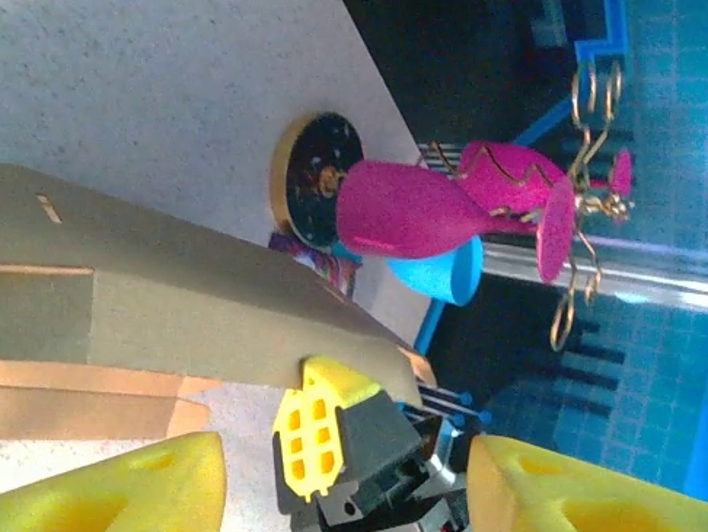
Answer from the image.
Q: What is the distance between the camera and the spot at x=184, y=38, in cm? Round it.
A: The depth is 48 centimeters.
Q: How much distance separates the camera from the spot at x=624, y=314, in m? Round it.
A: Maybe 0.89 meters.
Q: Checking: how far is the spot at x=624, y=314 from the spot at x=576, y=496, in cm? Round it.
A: The distance is about 91 centimeters.
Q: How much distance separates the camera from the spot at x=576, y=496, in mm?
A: It's about 71 millimeters away.
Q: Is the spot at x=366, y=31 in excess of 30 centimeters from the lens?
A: yes
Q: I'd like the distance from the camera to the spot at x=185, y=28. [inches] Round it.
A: I'd say 19 inches.
